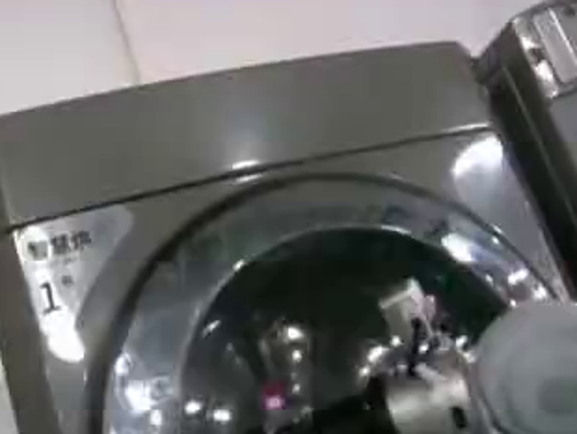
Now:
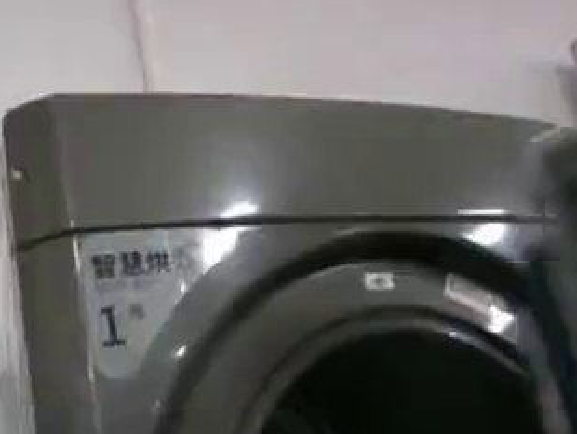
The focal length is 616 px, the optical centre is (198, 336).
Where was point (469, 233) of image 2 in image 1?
[360, 164]
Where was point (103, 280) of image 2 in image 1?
[39, 261]
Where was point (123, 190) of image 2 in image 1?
[48, 187]
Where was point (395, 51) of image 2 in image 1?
out of view
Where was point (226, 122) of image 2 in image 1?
[128, 111]
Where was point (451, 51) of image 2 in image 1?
out of view
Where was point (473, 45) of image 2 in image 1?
out of view
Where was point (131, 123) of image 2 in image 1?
[49, 130]
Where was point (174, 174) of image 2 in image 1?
[88, 165]
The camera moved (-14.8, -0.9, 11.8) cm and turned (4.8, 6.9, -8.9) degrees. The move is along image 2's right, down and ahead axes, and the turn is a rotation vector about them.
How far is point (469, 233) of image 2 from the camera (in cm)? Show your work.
In image 1: (360, 164)
Lens distortion: small
Corrected for the turn = (360, 164) rotated by (-4.8, -6.9, 8.9) degrees = (300, 242)
Parallax in x = 300 - 469 = -169 px
Pixels from centre = 300 - 198 = 102 px
Depth = (focal length * move right - pixels from centre * move ahead) / parallax = (616 * (-14.8) - 102 * 11.8) / (-169) = (-9116.8 - 1203.6) / (-169) = -10320.4 / (-169) = 61.1 cm
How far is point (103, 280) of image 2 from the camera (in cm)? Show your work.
In image 1: (39, 261)
Lens distortion: small
Corrected for the turn = (39, 261) rotated by (-4.8, -6.9, 8.9) degrees = (-31, 281)
Parallax in x = -31 - 103 = -134 px
Pixels from centre = -31 - 198 = -229 px
Depth = (focal length * move right - pixels from centre * move ahead) / parallax = (616 * (-14.8) - (-229) * 11.8) / (-134) = (-9116.8 - (-2702.2)) / (-134) = -6414.6 / (-134) = 47.9 cm
